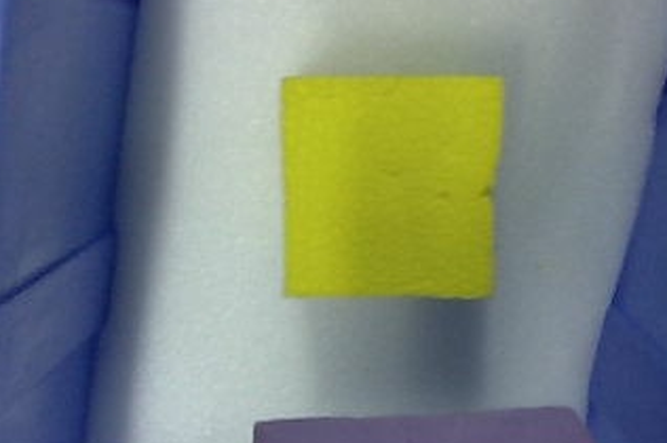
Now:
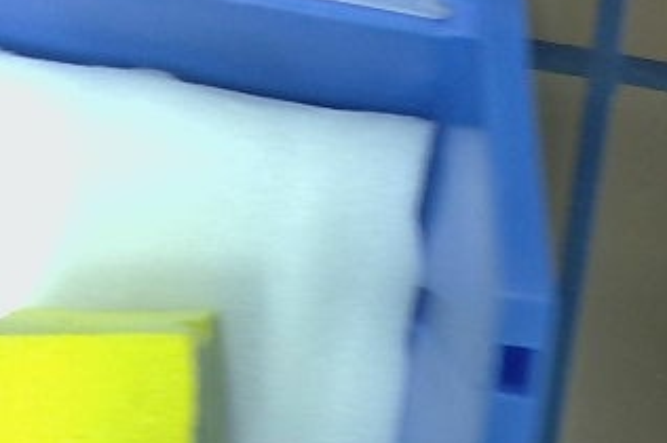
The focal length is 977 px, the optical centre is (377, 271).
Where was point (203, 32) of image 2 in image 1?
out of view
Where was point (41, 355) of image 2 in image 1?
[367, 98]
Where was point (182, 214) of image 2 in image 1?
out of view
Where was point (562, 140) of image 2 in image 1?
out of view
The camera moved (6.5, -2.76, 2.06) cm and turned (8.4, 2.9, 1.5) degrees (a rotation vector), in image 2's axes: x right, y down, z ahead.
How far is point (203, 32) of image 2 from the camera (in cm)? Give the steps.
In image 1: out of view, so can't triangulate
Estimated depth ≈ 27.6 cm
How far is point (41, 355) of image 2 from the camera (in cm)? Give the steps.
In image 1: (367, 98)
Lens distortion: small
Corrected for the turn = (367, 98) rotated by (-8.4, -2.9, -1.5) degrees = (315, 244)
Shift in x = 315 - 41 = 274 px
Pixels from centre = 315 - 377 = -62 px
Depth = (focal length · move right - pixels from centre · move ahead) / shift = (977 · 6.5 - (-62) · 2.06) / 274 = (6350.5 - (-127.72)) / 274 = 6478.22 / 274 = 23.6 cm
